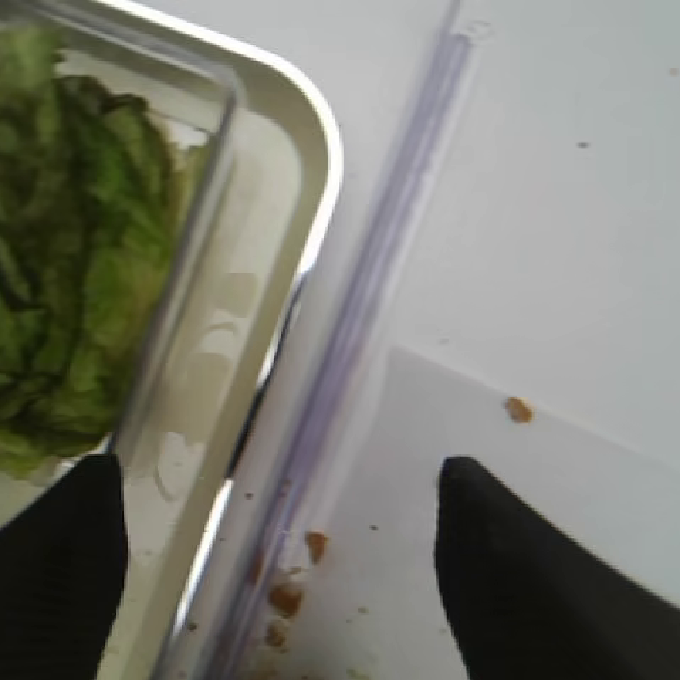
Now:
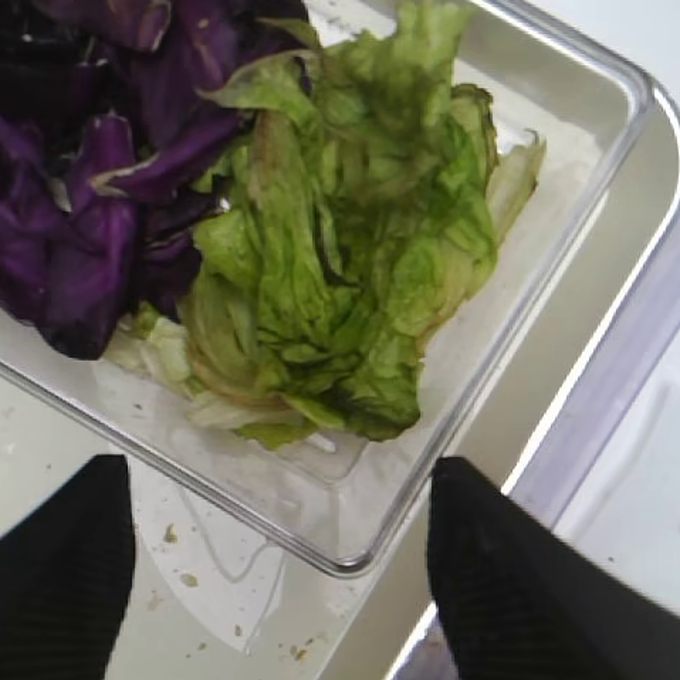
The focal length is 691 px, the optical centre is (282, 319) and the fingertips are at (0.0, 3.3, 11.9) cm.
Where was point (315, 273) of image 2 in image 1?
out of view
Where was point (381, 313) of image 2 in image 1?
[70, 329]
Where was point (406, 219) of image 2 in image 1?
[71, 235]
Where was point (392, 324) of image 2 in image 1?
[92, 338]
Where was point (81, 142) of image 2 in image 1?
out of view
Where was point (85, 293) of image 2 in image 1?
out of view
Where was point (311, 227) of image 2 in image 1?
out of view
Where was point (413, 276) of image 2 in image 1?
[102, 288]
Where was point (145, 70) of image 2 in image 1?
out of view
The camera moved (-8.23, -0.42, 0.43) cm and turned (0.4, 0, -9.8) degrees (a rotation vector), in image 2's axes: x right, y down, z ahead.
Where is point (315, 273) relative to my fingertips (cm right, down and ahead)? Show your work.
In image 1: out of view, so can't triangulate
Estimated depth: about 17.7 cm
Right of the camera = (x - centre x) * depth / focal length = (315 - 282) * 17.7 / 691 = 0.8 cm
Down from the camera = (y - centre y) * depth / focal length = (273 - 319) * 17.7 / 691 = -1.2 cm
Offset = (right, down, depth) - fingertips = (0.8, -1.2, 17.7) - (0.0, 3.3, 11.9) = (0.8, -4.5, 5.8) cm
Between the fingers? no
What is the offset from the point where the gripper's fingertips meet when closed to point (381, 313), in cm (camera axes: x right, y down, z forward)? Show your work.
In image 1: (70, 329)
Lens distortion: small
Without the rotation = (70, 329) rotated by (-0.4, 0, 9.8) degrees = (71, 298)
Parallax in x = 71 - 381 = -310 px
Pixels from centre = 71 - 282 = -211 px
Depth = (focal length * move right - pixels from centre * move ahead) / parallax = (691 * (-8.23) - (-211) * 0.43) / (-310) = (-5686.93 - (-90.73)) / (-310) = -5596.2 / (-310) = 18.1 cm
Right of the camera = (x - centre x) * depth / focal length = (381 - 282) * 18.1 / 691 = 2.6 cm
Down from the camera = (y - centre y) * depth / focal length = (313 - 319) * 18.1 / 691 = -0.2 cm
Offset = (right, down, depth) - fingertips = (2.6, -0.2, 18.1) - (0.0, 3.3, 11.9) = (2.6, -3.5, 6.2) cm
Between the fingers? no
